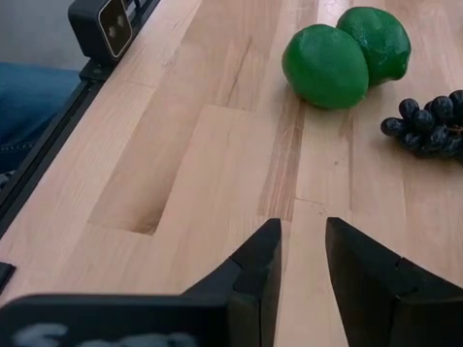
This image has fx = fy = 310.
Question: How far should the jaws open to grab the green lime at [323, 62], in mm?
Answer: Around 79 mm

